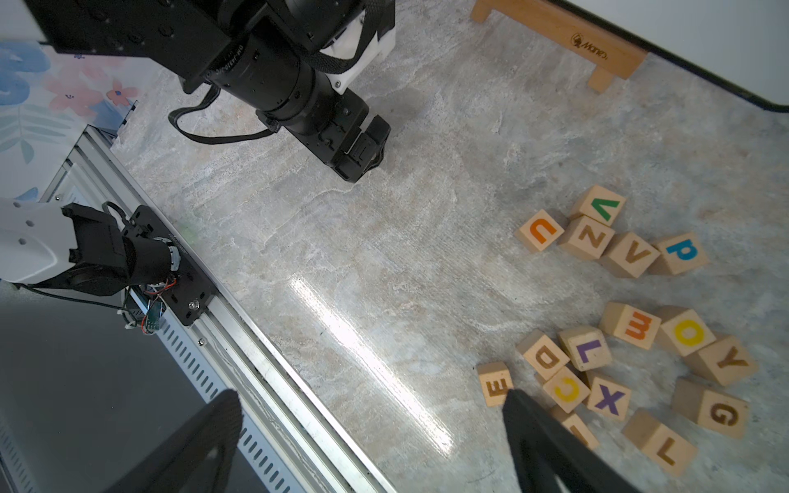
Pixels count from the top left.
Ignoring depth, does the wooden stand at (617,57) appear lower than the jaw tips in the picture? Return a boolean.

False.

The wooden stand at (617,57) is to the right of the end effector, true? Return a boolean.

True

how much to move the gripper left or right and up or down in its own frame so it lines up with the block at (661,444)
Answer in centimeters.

Move 24.5 cm to the right and 16.2 cm down.

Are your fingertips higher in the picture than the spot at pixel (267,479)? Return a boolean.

True.

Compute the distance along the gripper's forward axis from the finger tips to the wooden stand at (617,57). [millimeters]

235 mm along the approach axis.

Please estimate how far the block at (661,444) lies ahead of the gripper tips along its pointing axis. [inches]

3.2 in along the approach axis.

